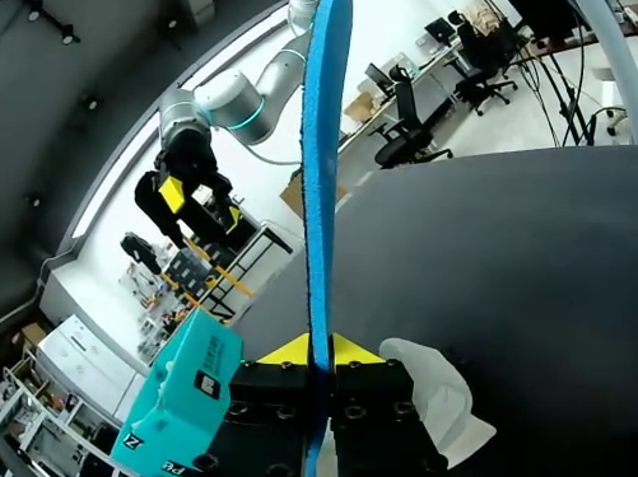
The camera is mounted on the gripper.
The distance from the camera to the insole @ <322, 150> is 7.3 centimetres.
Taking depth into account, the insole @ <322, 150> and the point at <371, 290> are 38.4 centimetres apart.
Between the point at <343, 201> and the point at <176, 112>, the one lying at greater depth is the point at <343, 201>.
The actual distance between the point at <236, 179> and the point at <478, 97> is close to 308.1 centimetres.
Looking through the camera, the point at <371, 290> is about 43.0 centimetres away.
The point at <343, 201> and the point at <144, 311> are 335.4 centimetres apart.
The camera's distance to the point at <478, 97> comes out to 247.4 centimetres.
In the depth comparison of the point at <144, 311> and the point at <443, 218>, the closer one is the point at <443, 218>.
